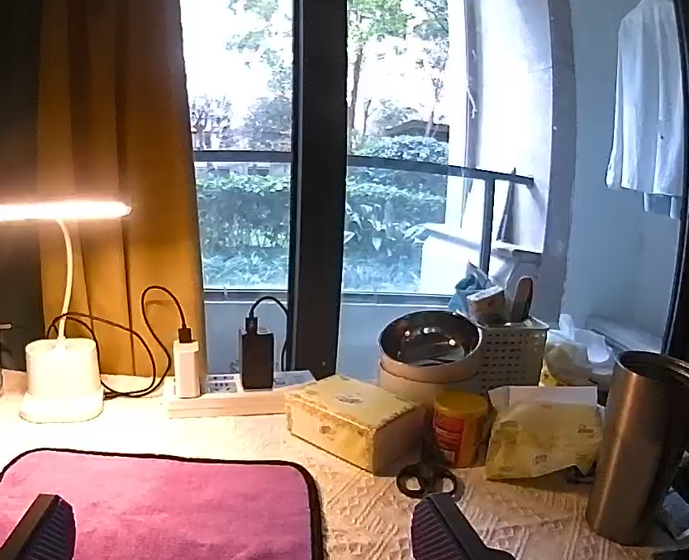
[request] Point to a jar. (Use null if it's out of view.)
[reply] x=461, y=430
[request] Give a pixel on a bowl, and its distance along the optical axis in millimetres. (Use null if it's out of view.)
[reply] x=428, y=344, 599 mm
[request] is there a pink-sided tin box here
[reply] no
[request] From where this photo was taken, how far away is the spot at x=69, y=95 in millimetres?
[reply] 515
[request] Give the depth of the spot at x=389, y=535 relative to the camera. (in millimetres)
[reply] 374
[request] Locate a steel tumbler and estimate the distance from the camera (millimetres). (Use null if it's out of view.)
[reply] x=643, y=447, 345 mm
